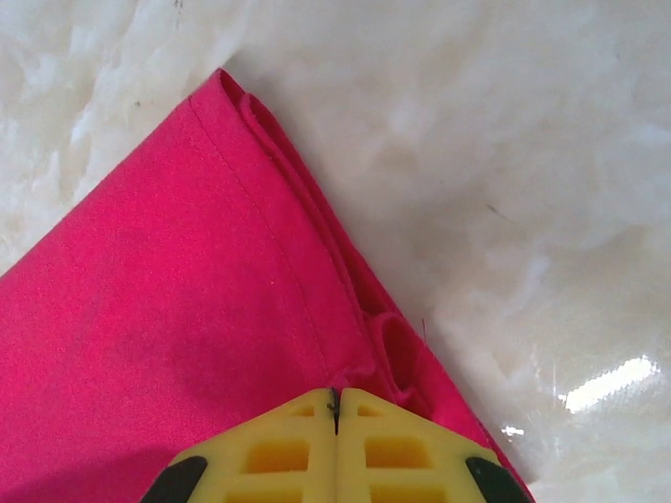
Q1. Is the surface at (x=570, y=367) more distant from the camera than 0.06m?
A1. Yes.

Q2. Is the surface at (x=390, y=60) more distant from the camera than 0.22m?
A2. No.

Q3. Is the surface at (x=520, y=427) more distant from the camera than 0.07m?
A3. Yes.

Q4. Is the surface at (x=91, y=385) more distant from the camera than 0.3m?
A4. No.

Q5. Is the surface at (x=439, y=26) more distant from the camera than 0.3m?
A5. No.

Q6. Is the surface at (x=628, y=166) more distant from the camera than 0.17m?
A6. No.

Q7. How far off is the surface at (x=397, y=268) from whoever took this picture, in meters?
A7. 0.135m.

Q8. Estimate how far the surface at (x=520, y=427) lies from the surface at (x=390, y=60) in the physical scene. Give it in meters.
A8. 0.123m.

